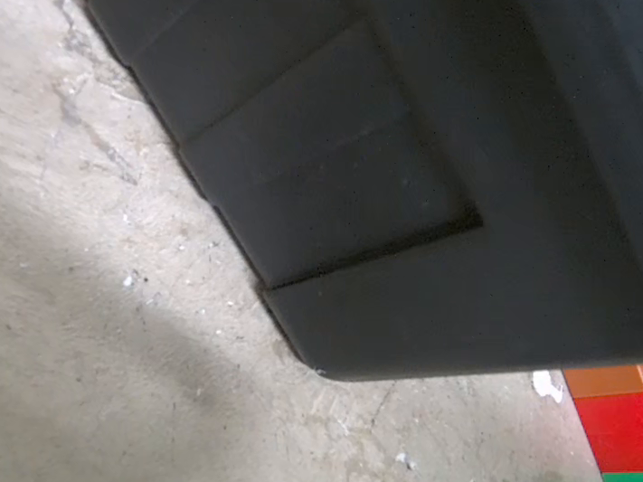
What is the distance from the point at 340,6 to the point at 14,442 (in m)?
0.099

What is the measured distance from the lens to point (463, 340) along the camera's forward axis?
14.3cm

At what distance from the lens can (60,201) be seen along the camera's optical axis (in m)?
0.129

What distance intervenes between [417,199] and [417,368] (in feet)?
0.144

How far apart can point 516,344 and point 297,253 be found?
52 millimetres

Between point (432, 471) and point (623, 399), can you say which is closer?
point (432, 471)

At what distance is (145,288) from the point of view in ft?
0.464

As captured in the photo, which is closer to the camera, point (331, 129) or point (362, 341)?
point (331, 129)

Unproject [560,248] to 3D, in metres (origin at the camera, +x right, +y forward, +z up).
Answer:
(0.041, 0.122, -0.002)

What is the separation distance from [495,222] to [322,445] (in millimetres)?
84

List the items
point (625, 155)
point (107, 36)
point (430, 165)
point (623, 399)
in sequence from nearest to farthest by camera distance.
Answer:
point (625, 155), point (430, 165), point (107, 36), point (623, 399)

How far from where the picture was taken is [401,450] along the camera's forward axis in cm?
20.8

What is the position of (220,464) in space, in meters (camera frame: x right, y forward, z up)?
(-0.025, 0.146, -0.052)

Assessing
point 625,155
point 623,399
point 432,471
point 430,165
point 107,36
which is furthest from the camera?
point 623,399

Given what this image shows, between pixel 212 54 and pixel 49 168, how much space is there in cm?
4.4

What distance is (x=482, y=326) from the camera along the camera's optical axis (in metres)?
0.139

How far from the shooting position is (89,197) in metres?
0.136

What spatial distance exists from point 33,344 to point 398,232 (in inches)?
3.16

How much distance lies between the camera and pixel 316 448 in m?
0.175

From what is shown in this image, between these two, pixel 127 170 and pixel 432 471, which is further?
pixel 432 471

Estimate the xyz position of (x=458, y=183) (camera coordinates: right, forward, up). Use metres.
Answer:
(0.024, 0.126, 0.010)

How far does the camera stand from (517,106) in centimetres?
11.2

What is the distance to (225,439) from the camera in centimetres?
14.9
